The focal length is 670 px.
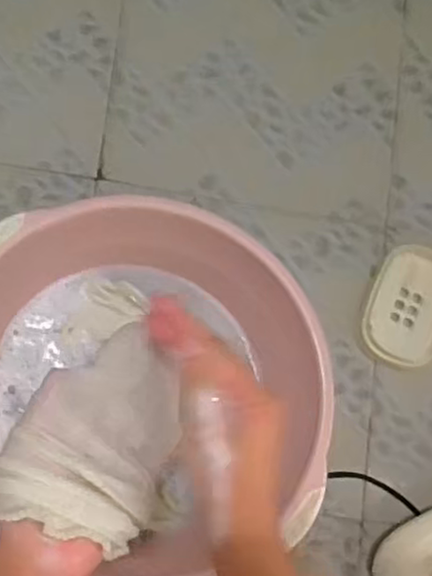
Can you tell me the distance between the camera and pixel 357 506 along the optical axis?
64.7 centimetres

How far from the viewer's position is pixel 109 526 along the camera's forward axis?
0.358 metres

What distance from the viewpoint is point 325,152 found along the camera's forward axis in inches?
29.14

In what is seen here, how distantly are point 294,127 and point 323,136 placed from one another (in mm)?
31

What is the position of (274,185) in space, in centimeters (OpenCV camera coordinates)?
(5.7, -10.1, 72.4)

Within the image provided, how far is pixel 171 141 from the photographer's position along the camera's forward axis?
0.716 metres

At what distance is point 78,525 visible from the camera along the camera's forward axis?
349 mm

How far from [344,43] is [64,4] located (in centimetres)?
29.6

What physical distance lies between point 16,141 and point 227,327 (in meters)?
0.281

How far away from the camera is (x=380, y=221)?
73.3cm

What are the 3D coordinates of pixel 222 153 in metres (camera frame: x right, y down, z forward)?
(0.004, -0.133, 0.721)

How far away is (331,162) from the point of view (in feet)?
2.426

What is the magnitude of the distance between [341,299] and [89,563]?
1.379ft

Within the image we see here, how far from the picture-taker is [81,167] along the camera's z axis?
684mm

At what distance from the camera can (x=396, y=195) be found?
74.2 centimetres

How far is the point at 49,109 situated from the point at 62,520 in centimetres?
46.6

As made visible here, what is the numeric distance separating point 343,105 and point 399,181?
0.099m

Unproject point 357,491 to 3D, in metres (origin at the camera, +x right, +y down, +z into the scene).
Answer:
(0.137, 0.200, 0.651)
